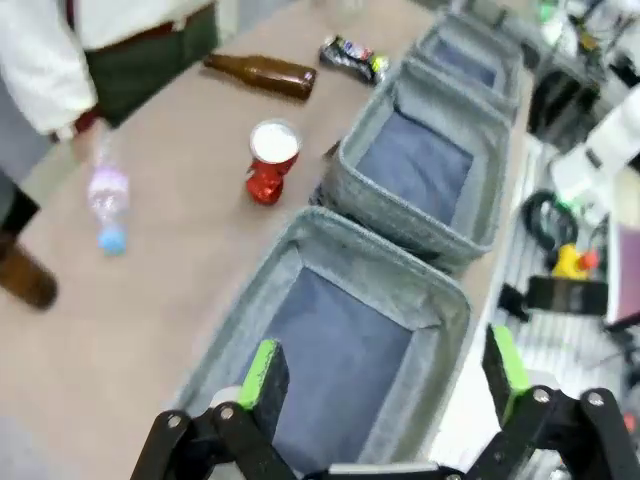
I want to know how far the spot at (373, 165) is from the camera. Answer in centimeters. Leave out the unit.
51.9
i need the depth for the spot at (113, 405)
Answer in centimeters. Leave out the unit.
33.1
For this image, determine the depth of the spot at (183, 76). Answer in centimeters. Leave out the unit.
54.1
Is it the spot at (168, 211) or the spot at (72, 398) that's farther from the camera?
spot at (168, 211)
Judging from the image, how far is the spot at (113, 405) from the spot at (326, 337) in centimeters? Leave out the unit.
25.8
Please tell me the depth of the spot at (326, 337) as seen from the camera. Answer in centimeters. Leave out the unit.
40.0
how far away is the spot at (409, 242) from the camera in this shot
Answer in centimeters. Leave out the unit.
41.7
